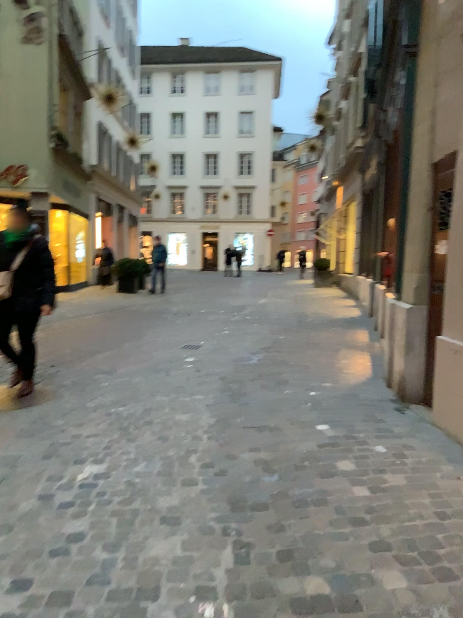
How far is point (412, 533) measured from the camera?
86.3 inches

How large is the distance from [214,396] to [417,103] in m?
2.83

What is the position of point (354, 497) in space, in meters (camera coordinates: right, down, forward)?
(0.61, 0.96, 2.52)

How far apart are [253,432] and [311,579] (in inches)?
62.0

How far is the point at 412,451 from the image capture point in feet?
10.0

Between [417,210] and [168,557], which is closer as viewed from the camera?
[168,557]

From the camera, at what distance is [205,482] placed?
8.96ft

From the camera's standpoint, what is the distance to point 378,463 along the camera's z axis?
289cm

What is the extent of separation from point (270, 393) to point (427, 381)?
4.26 ft

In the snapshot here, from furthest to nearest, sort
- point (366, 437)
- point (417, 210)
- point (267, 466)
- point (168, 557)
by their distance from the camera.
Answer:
point (417, 210) → point (366, 437) → point (267, 466) → point (168, 557)

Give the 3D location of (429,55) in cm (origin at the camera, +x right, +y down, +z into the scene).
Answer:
(145, -180, 374)

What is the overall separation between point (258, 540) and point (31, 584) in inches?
35.5

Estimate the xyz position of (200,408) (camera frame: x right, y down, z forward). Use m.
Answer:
(-0.24, 0.83, 4.03)

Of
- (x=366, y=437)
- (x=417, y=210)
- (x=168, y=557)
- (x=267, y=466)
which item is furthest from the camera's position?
(x=417, y=210)

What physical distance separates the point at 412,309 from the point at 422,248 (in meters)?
0.48

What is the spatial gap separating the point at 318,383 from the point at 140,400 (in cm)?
161

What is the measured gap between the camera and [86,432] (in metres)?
3.52

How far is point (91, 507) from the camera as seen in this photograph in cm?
250

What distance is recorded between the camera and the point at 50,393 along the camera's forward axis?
447 centimetres

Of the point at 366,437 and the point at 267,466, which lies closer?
the point at 267,466

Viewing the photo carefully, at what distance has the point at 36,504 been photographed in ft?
8.36

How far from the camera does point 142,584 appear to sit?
75.4 inches
